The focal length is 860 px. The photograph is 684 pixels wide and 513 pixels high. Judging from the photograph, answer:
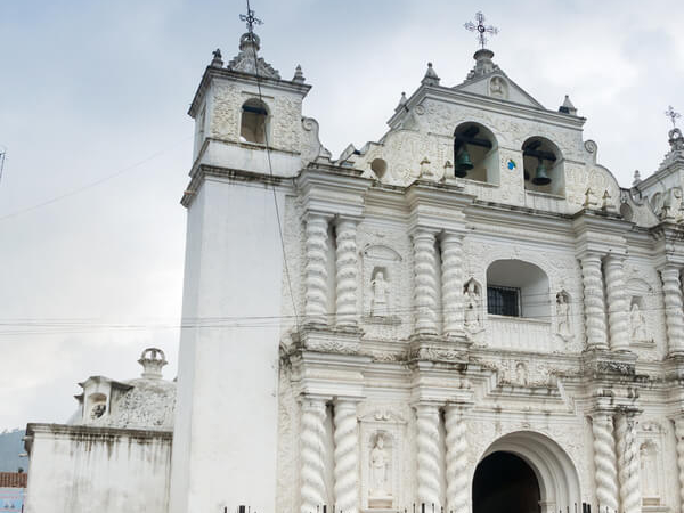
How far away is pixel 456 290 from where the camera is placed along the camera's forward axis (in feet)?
56.3

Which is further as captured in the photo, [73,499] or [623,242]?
[623,242]

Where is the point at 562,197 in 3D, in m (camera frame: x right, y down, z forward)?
(5.00, -1.33, 19.32)

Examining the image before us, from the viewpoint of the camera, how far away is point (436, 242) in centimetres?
1771

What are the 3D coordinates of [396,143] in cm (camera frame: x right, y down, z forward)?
(114, -237, 1812)

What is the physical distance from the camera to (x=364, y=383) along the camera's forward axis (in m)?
16.1

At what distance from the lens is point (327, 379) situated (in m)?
15.6

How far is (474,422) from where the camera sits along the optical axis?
1672 cm

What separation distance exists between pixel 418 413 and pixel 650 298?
6862 millimetres

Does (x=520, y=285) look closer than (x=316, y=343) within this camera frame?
No

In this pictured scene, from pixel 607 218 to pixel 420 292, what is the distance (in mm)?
4822

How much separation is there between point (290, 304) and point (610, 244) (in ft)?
24.3

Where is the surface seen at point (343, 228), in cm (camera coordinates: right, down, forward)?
(4, -54, 1690)

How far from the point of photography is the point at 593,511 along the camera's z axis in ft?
55.9

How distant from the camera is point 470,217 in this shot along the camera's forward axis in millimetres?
18183

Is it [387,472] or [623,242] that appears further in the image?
[623,242]

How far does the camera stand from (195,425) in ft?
49.4

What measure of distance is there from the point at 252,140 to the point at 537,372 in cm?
767

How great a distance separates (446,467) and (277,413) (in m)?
3.36

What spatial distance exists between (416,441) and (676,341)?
6878 millimetres

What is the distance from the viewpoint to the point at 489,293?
63.2ft
